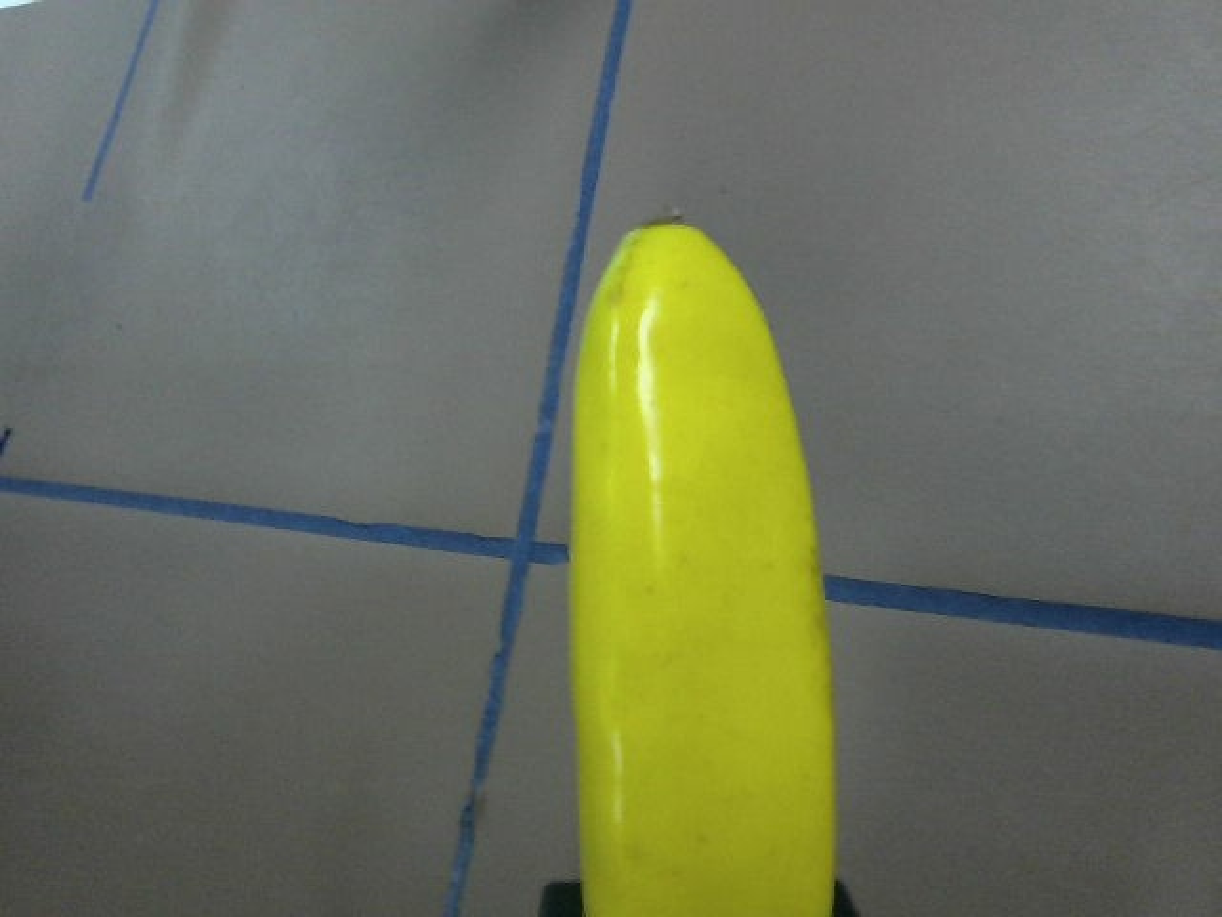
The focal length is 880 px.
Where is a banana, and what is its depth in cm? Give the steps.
Location: (701, 660)
Endpoints: (571, 577), (817, 566)
Size in the image = sqrt((817 - 571)^2 + (577 - 566)^2) = 246 px
True size: about 3.5 cm
Depth = focal length * true size / size in the image = 880 * 3.5 / 246 = 12.5 cm
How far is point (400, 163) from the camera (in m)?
0.519
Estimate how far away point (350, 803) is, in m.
0.410
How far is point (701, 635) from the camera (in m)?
0.117
